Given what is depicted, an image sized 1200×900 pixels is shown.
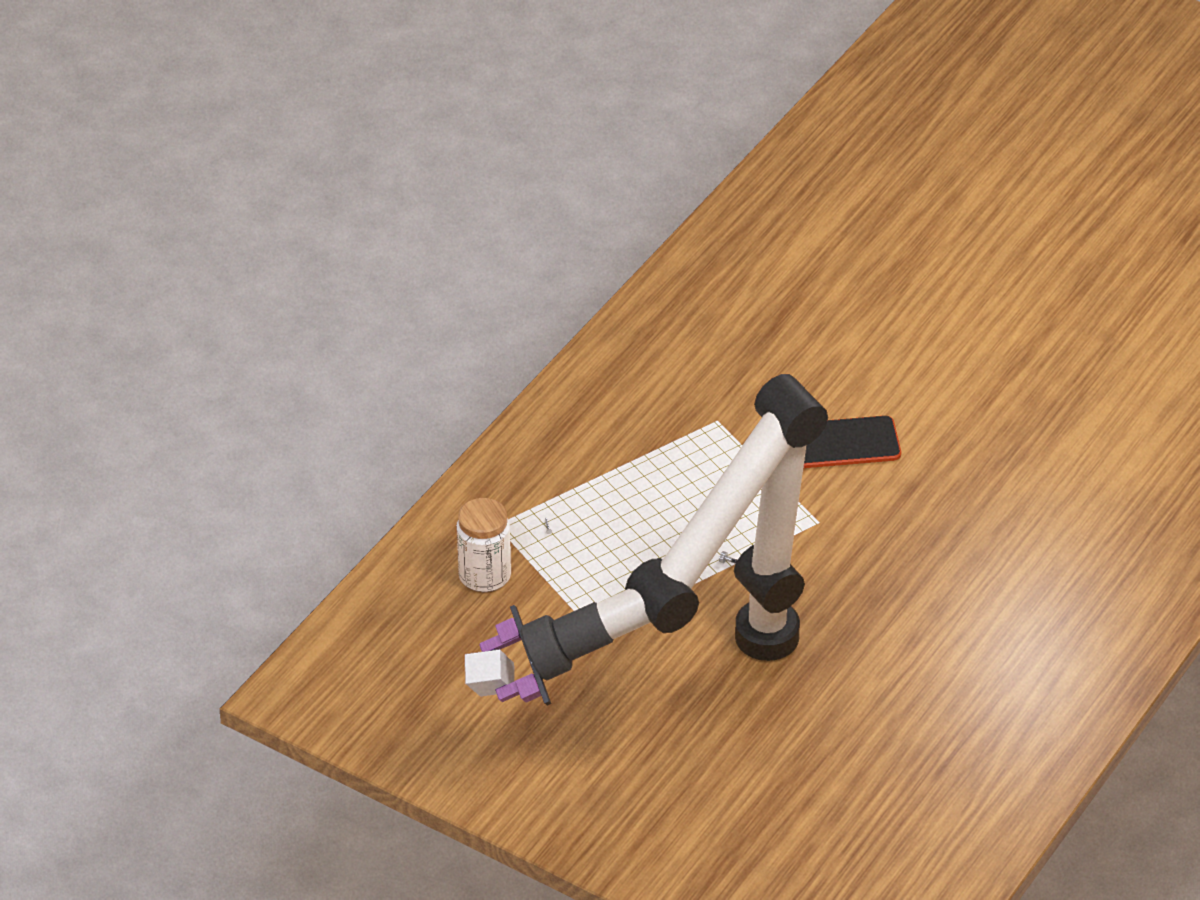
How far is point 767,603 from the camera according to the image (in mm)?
4704

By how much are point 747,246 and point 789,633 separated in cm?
73.0

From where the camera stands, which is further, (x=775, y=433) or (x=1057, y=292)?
(x=1057, y=292)

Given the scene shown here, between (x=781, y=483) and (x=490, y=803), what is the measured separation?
494mm

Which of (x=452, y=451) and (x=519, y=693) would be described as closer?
(x=519, y=693)

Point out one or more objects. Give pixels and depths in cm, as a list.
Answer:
- phone [854, 442]: 503.2 cm

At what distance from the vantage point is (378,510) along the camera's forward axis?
582.8 cm

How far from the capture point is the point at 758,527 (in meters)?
4.668

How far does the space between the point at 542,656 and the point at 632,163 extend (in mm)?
2000

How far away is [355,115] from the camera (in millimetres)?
6468

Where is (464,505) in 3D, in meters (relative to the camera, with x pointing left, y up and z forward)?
(0.161, -0.066, 4.818)

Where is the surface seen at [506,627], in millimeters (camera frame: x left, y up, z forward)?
(105, -200, 4550)

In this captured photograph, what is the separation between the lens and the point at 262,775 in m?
5.467

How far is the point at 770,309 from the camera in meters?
5.221

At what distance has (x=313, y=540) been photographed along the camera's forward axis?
5.785m

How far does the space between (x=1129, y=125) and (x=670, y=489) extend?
94.0 cm

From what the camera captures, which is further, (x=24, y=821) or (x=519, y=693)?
(x=24, y=821)

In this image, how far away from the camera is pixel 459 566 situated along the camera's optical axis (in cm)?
485.5
